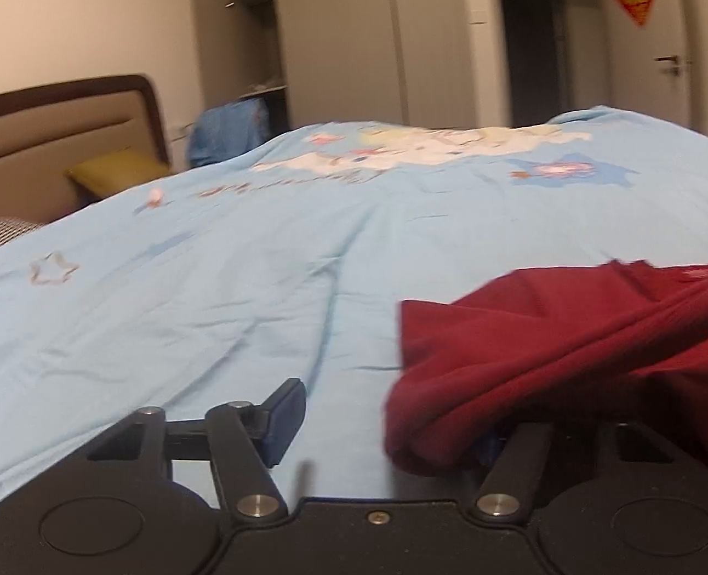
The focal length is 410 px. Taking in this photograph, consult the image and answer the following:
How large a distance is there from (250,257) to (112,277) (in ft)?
0.624

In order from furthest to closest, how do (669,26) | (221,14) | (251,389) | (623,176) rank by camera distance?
(221,14) → (669,26) → (623,176) → (251,389)

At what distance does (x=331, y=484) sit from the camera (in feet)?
0.504

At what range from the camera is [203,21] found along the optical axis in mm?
2270

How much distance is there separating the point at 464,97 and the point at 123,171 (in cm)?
208.1

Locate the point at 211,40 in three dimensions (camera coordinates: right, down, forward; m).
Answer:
(-1.032, -1.726, 2.387)

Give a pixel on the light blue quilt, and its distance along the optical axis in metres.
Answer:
(210, 306), 0.309 metres

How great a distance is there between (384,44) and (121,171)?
1.868 metres

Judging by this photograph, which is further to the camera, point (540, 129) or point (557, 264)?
point (540, 129)

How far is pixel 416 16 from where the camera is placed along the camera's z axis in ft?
7.311

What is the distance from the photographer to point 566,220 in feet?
1.342

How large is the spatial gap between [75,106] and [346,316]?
5.697 feet

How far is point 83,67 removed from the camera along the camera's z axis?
4.855 feet

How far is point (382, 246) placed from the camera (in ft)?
1.292

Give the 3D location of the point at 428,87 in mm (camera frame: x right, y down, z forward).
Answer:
(472, -1312, 2434)

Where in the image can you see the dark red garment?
(594, 349)

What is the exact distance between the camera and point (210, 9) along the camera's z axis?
2297 millimetres

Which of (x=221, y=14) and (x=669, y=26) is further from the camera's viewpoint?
(x=221, y=14)

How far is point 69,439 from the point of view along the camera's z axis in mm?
172
